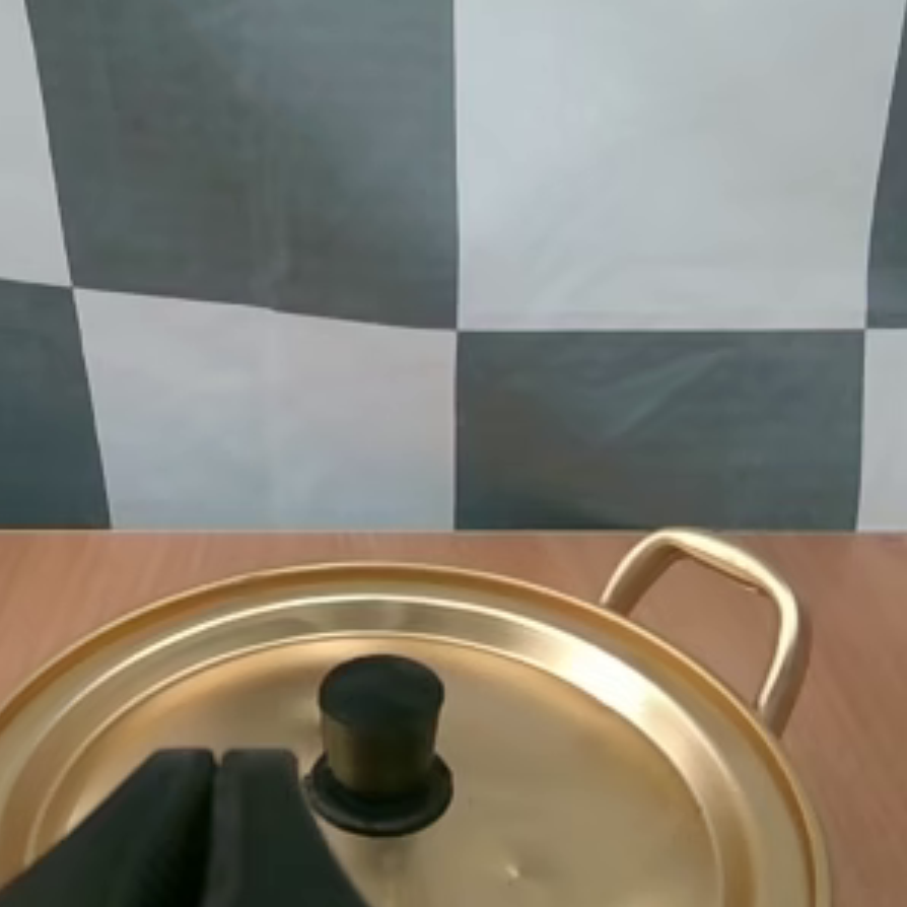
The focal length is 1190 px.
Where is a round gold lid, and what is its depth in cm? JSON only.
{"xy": [616, 887], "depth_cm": 21.7}
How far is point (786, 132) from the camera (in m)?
0.425
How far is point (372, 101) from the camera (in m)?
0.426
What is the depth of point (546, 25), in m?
0.418
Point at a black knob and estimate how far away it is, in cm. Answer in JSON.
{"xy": [378, 780], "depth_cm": 22.5}
